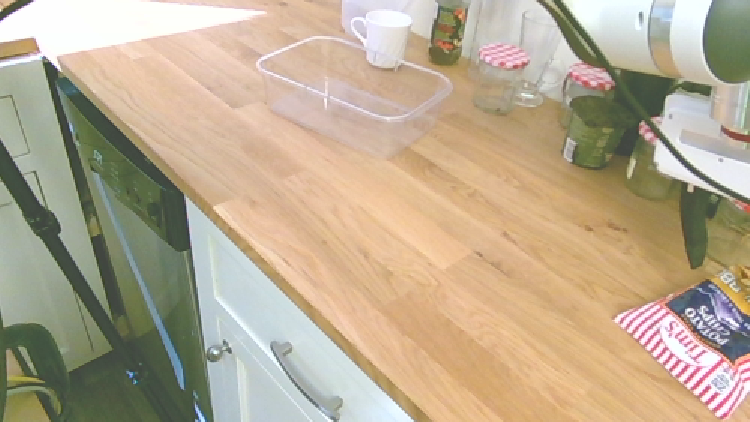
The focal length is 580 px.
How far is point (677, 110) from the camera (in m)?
0.57
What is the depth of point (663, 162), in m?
0.60
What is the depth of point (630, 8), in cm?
44.0
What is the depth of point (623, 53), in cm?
46.5
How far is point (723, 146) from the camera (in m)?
0.54
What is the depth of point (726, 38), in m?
0.39
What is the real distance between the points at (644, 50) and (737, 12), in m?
0.07
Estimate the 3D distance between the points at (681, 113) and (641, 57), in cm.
14.5
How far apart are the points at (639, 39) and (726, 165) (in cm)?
17.6
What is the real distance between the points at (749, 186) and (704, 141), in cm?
5.9
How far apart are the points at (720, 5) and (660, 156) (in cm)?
24.2
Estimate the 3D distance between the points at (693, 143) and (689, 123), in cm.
2.0
